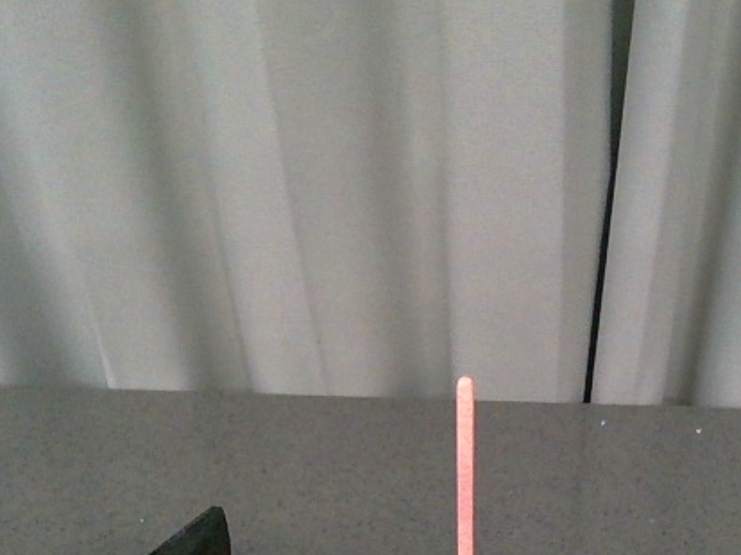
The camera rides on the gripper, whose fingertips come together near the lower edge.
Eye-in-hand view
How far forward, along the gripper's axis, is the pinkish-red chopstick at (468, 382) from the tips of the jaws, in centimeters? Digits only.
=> 17.6
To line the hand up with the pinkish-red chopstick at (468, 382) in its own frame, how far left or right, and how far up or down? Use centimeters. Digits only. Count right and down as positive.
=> (-0.1, 8.2)
